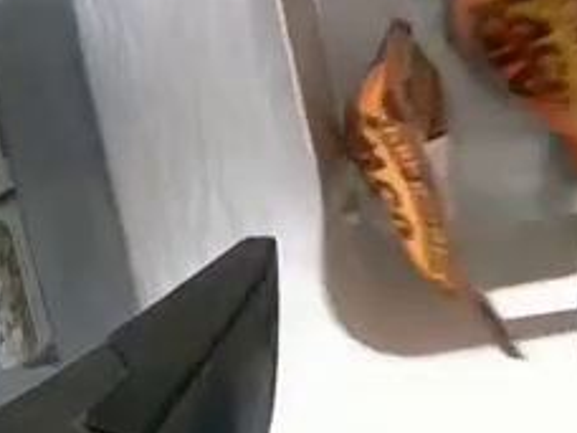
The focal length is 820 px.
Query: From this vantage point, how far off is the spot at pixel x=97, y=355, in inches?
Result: Estimated at 3.0 inches.
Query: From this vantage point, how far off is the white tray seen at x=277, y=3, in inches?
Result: Estimated at 10.9 inches.
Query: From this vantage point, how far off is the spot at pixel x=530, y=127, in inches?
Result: Estimated at 10.9 inches.
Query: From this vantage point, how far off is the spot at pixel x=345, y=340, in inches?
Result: Estimated at 12.3 inches.
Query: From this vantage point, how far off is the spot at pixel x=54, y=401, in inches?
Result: Estimated at 2.6 inches.
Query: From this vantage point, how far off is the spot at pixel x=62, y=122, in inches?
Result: Estimated at 9.7 inches.
